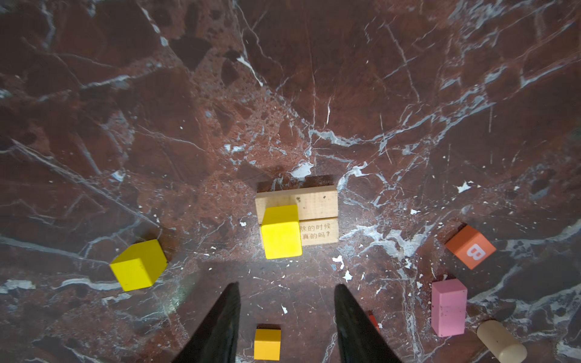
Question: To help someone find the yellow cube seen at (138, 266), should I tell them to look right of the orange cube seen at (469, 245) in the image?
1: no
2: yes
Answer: 1

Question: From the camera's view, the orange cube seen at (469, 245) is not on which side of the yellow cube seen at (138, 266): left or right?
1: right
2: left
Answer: 2

